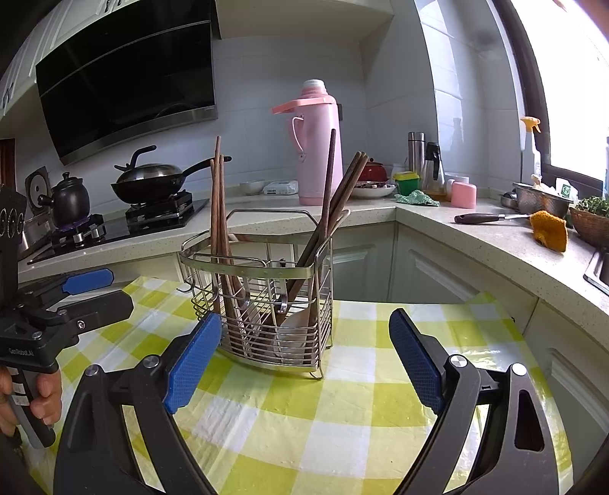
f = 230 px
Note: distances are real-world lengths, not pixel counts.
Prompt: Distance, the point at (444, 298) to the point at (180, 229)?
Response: 66.5 cm

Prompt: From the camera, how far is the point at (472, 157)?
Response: 69.7 cm

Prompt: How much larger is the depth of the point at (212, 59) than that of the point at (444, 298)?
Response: 15.4 cm

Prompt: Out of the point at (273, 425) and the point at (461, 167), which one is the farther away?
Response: the point at (461, 167)

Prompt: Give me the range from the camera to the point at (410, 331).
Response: 9.2 cm

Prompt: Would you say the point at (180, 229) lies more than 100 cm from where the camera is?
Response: no

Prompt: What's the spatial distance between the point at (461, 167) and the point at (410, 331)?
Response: 88.2 cm

